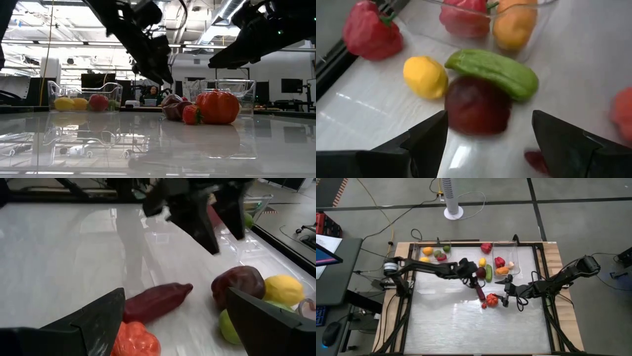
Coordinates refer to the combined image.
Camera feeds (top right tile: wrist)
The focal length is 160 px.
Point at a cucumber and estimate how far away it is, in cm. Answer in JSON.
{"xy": [496, 71], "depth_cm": 19.4}
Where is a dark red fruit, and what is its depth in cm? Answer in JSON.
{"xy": [477, 105], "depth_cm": 15.3}
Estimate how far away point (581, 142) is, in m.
0.063
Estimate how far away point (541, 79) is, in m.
0.229
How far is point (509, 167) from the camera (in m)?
0.184
